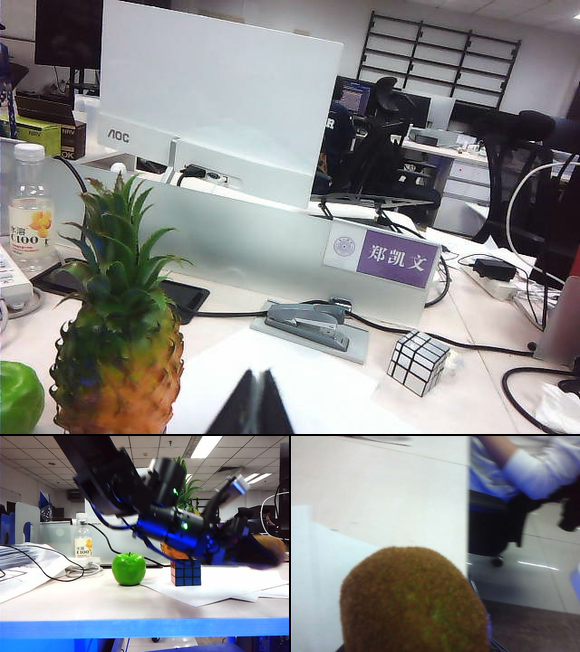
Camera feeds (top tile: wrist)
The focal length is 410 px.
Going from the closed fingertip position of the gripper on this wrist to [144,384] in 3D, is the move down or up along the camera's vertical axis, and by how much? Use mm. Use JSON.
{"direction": "down", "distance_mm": 91}

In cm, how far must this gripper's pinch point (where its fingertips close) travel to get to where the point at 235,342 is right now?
53.6

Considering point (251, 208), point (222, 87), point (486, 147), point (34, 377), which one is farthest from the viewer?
point (486, 147)

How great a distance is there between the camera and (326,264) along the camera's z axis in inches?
28.28

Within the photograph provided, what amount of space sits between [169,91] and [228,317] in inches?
19.60

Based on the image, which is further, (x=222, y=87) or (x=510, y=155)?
(x=510, y=155)

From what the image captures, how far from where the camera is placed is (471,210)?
3.747 metres

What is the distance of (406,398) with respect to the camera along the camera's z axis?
22.04 inches

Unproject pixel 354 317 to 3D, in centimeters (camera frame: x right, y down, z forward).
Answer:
(10.4, 18.1, 73.1)

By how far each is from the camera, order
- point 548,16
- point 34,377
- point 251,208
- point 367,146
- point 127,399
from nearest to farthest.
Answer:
point 127,399 → point 34,377 → point 251,208 → point 367,146 → point 548,16

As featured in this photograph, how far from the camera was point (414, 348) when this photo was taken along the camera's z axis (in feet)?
1.887

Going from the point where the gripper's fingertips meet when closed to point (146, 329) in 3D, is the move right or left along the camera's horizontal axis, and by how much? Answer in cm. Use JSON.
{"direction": "left", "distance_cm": 10.4}

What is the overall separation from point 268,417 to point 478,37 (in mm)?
7865

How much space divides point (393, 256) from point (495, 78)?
726.8 cm

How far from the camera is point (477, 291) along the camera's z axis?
37.24 inches

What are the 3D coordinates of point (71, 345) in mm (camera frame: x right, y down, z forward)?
(-166, 97, 307)

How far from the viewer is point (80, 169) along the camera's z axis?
2.373ft

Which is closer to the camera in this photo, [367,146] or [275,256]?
[275,256]

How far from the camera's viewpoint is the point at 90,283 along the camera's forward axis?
300mm

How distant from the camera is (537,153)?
2116 mm

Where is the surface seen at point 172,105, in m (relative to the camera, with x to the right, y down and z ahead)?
(-0.259, -0.233, 0.871)

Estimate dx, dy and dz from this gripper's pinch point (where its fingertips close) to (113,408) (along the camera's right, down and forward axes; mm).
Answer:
(-126, 106, 211)

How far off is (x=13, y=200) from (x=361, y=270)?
0.573 meters

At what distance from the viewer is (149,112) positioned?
89.8cm

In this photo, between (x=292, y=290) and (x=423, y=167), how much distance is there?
3265 millimetres

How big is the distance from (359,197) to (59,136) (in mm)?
740

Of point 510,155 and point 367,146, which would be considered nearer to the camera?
point 367,146
